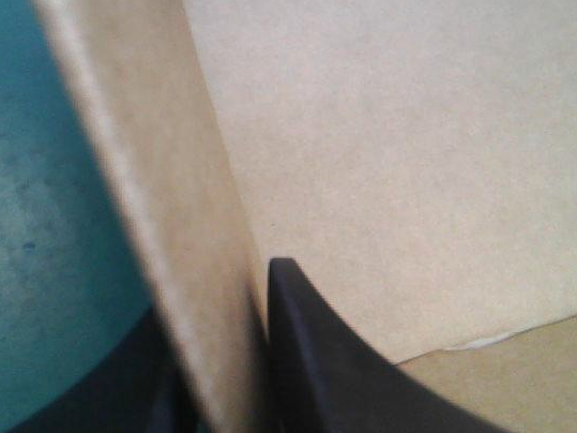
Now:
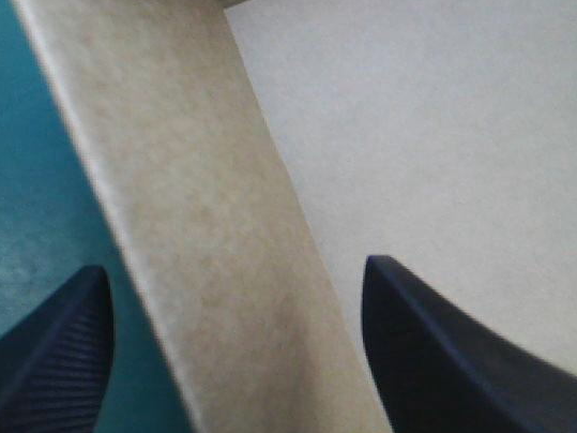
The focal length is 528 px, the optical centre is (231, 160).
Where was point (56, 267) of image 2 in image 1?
out of view
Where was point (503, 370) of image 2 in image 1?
on the gripper
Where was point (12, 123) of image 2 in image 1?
out of view
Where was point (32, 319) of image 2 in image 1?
on the gripper
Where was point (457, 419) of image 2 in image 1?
on the gripper
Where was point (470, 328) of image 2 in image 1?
on the gripper
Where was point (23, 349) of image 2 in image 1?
on the gripper
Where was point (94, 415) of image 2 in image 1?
on the gripper
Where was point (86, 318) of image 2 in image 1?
on the gripper
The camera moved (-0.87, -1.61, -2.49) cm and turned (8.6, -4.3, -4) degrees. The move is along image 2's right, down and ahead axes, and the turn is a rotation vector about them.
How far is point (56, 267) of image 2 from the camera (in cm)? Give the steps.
Match in image 1: out of view, so can't triangulate
Depth: about 19.7 cm
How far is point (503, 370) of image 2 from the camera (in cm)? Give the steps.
Match in image 1: it moves with the camera, so can't triangulate
Depth: about 7.4 cm
